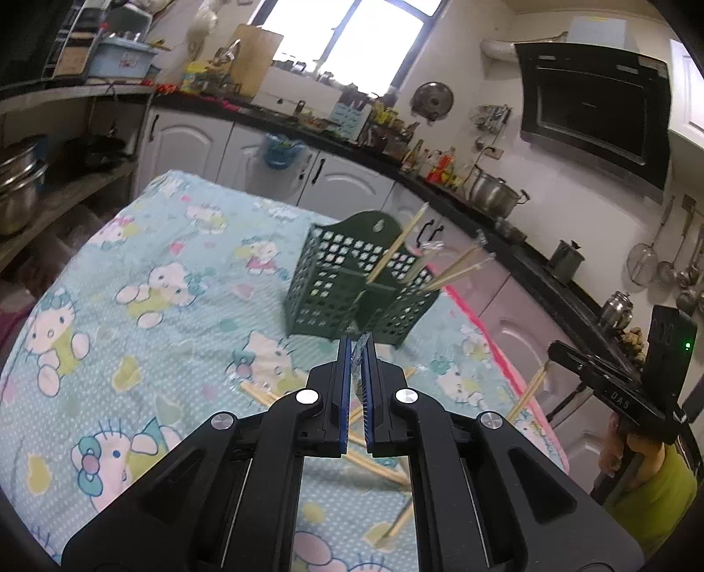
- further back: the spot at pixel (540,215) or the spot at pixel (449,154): The spot at pixel (449,154).
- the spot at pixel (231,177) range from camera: 1068 mm.
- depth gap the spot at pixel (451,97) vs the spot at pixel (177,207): 1029 mm.
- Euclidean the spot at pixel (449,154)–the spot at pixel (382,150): 421 mm.
